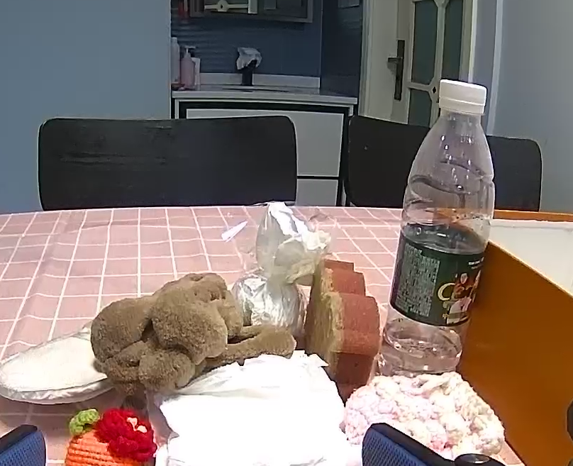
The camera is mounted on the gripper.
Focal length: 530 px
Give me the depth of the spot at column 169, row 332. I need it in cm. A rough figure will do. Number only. 26
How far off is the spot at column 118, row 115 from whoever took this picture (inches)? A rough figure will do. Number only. 74
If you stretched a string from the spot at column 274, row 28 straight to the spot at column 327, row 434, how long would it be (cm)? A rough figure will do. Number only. 243
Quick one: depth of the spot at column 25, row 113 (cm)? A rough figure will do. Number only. 178
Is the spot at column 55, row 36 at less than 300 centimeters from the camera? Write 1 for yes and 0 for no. 1
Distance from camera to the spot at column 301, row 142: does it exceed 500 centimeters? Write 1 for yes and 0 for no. 0
